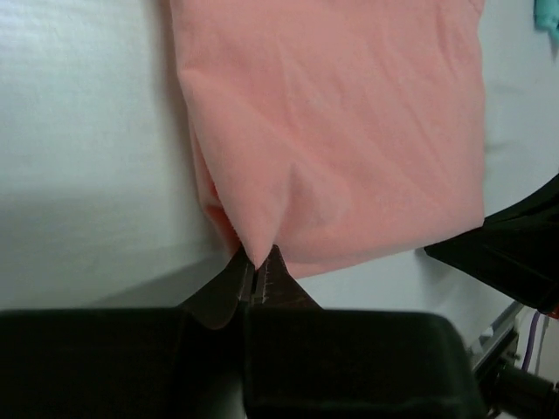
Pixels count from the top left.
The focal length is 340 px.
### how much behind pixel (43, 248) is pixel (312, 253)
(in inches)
Pixel (312, 253) sits 2.6 in further back.

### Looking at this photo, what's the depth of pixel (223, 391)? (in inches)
Depth: 2.5 in.

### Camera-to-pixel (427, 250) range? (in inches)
Close to 10.6 in.

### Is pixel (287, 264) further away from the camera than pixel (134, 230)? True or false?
True.

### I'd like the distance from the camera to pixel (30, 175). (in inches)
It's roughly 3.9 in from the lens.

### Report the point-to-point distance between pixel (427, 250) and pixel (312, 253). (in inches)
Estimated: 5.6 in.

